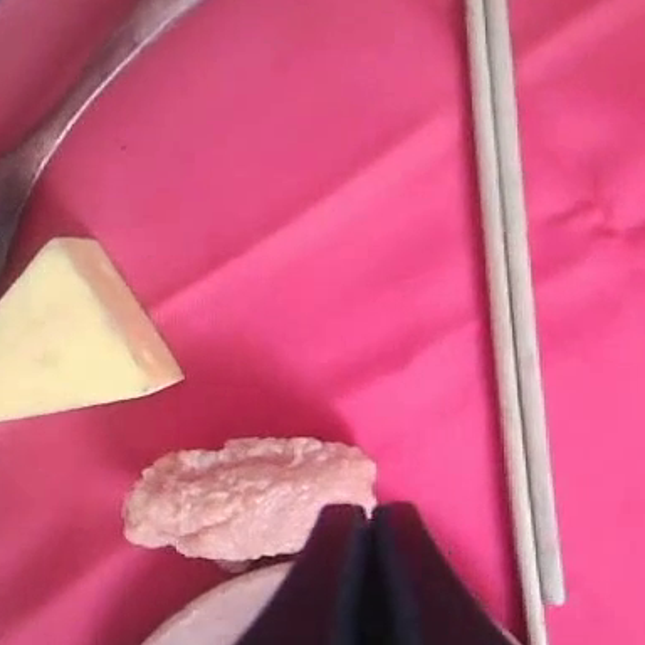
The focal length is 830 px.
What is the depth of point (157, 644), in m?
0.240
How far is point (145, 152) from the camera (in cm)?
25.7
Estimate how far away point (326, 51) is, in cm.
25.6
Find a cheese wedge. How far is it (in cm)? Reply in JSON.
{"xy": [68, 341], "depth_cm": 22.3}
